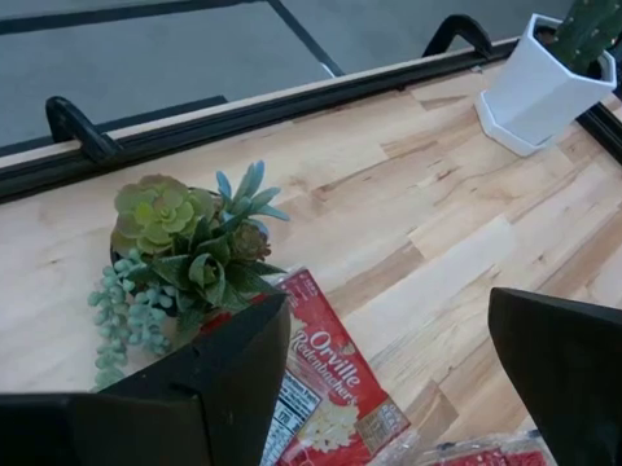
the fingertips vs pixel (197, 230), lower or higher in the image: lower
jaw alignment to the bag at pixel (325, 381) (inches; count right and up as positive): (-1, -6)
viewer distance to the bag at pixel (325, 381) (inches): 13
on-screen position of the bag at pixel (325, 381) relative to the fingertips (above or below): below
